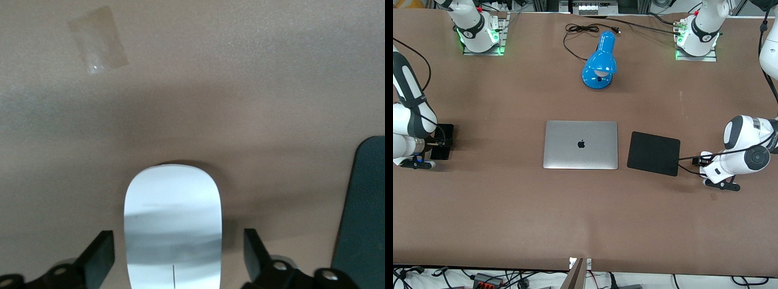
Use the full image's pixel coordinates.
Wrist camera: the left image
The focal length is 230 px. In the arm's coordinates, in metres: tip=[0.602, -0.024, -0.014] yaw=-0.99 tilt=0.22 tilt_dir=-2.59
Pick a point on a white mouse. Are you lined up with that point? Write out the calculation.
White mouse: at (173, 228)
Spot straight below the gripper: (179, 235)
Gap right in the image ≈ -0.003 m
Gap up in the image ≈ 0.020 m
Image right, in the arm's axes = (cos(yaw), sin(yaw)) = (cos(-0.99), sin(-0.99)) = (0.549, -0.836)
Image up, in the arm's axes = (-sin(yaw), cos(yaw)) = (0.836, 0.549)
Move = gap right · image right + gap up · image up = -0.003 · (0.549, -0.836) + 0.020 · (0.836, 0.549) = (0.015, 0.013) m
Goal = tip + move = (0.602, -0.024) + (0.015, 0.013) = (0.617, -0.011) m
Distance to move = √(0.015² + 0.013²) = 0.01985 m
Lined up (within 0.02 m)? 0.01985 < 0.02, so yes
